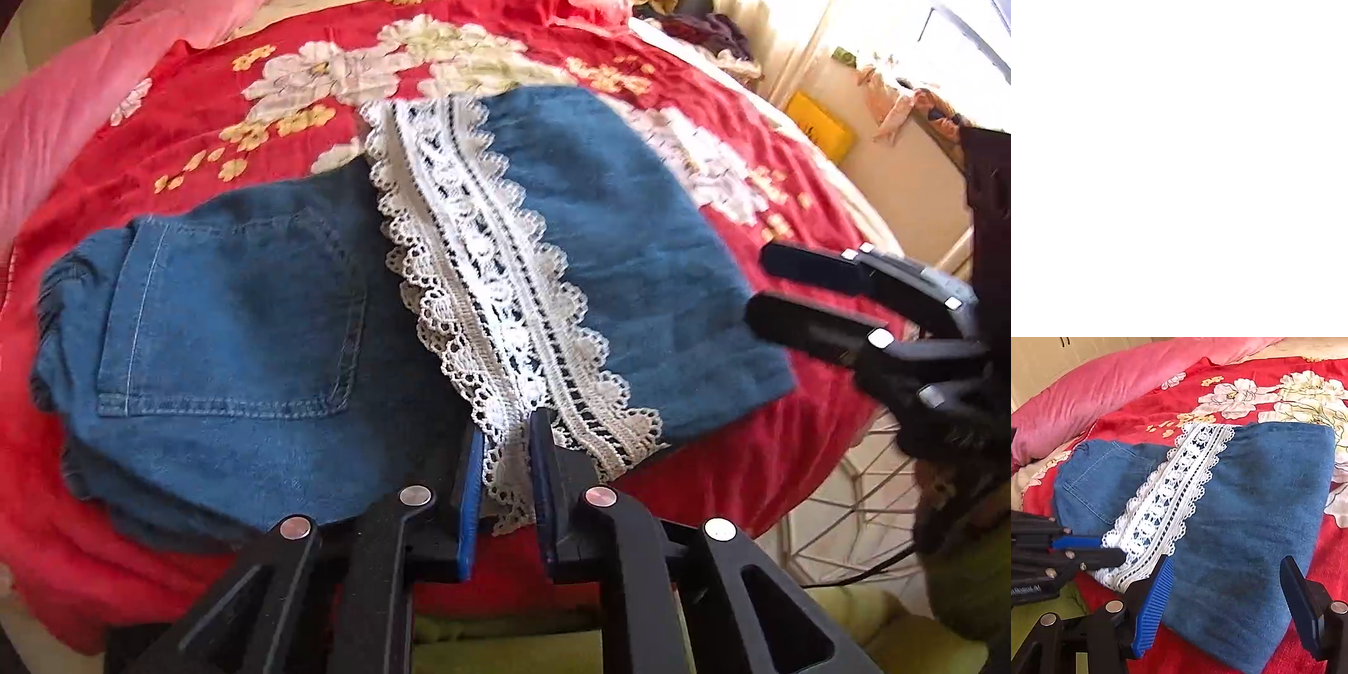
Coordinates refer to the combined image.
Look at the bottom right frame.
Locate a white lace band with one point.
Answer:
(1167, 511)

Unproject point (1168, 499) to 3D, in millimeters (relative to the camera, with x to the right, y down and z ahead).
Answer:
(-10, -5, 219)

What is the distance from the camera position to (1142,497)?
233mm

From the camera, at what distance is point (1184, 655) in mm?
147

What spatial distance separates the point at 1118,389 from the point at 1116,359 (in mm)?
119

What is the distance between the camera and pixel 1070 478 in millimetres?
291

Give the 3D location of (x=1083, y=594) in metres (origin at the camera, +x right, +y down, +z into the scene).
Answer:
(-0.103, 0.091, 0.222)

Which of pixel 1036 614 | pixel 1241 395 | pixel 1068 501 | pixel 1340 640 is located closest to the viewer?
pixel 1340 640

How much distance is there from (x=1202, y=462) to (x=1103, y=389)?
555 mm

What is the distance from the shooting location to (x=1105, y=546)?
20.4 cm

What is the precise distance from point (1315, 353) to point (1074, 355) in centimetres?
228.2

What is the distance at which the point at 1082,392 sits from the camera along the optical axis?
0.61 metres

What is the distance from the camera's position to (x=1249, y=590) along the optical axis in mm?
145

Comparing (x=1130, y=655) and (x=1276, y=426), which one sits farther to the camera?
(x=1276, y=426)

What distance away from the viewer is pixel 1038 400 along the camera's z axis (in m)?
0.58

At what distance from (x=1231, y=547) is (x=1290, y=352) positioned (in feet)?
2.99

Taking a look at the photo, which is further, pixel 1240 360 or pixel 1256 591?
pixel 1240 360

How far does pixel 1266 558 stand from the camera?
156mm
